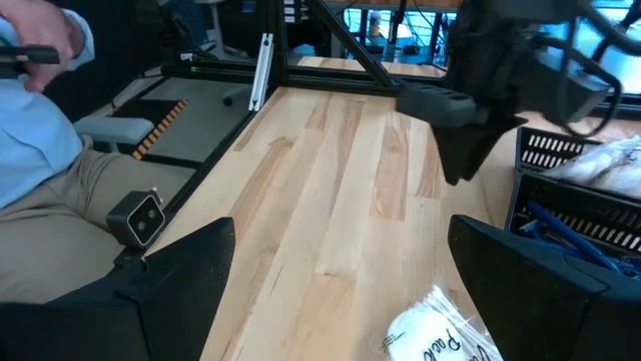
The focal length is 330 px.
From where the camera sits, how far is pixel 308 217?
399 mm

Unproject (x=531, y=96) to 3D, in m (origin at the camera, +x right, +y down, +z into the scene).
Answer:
(0.169, -0.065, 0.259)

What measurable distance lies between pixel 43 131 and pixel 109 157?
0.519ft

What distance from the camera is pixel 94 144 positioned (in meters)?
0.91

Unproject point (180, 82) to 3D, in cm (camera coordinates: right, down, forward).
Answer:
(-120.9, -84.0, 285.2)

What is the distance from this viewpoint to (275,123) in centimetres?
57.3

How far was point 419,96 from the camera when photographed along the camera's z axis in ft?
0.83

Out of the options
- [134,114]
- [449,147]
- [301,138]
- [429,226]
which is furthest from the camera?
[134,114]

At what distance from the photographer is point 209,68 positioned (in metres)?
0.74

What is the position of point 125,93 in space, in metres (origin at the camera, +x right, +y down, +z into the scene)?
(-1.604, -0.705, 2.696)

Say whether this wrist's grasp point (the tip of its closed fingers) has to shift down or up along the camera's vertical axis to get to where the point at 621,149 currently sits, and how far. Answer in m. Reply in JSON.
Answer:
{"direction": "up", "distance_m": 0.051}

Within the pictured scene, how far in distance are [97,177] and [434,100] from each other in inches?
30.89

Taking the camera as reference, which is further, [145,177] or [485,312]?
[145,177]

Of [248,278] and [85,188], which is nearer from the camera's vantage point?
[248,278]

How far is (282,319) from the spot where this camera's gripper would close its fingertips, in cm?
22.4

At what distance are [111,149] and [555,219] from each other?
1.01 metres

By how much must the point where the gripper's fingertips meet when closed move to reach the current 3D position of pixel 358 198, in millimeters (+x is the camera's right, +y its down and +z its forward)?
(40, 6, 314)

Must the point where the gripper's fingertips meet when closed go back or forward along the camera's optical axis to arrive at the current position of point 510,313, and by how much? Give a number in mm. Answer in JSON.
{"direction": "back", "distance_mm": 29}

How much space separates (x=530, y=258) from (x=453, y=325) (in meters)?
0.23

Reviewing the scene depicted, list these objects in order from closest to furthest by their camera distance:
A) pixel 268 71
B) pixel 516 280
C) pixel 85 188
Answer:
pixel 516 280 → pixel 268 71 → pixel 85 188

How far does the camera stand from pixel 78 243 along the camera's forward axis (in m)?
0.63

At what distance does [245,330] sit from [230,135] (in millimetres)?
334

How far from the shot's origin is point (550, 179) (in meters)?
0.36

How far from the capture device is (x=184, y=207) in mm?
414

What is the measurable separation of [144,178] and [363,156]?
21.20 inches

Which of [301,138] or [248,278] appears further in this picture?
[301,138]

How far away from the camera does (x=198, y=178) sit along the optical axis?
1.498 feet
